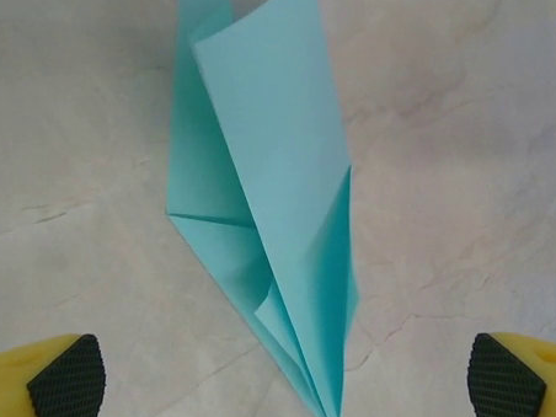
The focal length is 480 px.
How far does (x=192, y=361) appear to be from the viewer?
0.189m

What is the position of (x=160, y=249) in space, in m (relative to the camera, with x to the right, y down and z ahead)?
(-0.043, 0.015, 0.179)

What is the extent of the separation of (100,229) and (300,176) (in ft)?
0.256

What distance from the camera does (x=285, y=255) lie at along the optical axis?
7.35 inches

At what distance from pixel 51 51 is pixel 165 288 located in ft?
0.298

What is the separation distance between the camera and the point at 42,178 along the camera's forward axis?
0.152 meters

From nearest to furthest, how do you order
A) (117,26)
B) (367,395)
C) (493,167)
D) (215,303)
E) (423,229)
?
1. (117,26)
2. (215,303)
3. (367,395)
4. (423,229)
5. (493,167)

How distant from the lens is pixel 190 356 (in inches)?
7.42

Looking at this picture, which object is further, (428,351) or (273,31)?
(428,351)

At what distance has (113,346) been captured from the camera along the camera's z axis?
0.168 metres

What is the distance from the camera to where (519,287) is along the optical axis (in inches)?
15.30

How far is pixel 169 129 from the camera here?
0.180 metres

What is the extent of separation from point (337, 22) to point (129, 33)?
0.381 ft

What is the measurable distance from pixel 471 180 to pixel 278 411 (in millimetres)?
210

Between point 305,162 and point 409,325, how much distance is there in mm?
139

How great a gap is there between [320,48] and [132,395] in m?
0.158

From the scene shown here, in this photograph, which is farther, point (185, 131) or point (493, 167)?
point (493, 167)

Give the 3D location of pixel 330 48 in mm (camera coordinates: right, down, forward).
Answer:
(26, -81, 239)

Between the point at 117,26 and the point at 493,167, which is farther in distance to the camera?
the point at 493,167

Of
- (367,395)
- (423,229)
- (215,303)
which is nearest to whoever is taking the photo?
(215,303)

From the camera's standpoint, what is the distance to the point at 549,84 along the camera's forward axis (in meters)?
0.438

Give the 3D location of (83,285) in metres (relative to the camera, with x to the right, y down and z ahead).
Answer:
(-0.064, 0.025, 0.161)

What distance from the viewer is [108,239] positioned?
0.166 meters
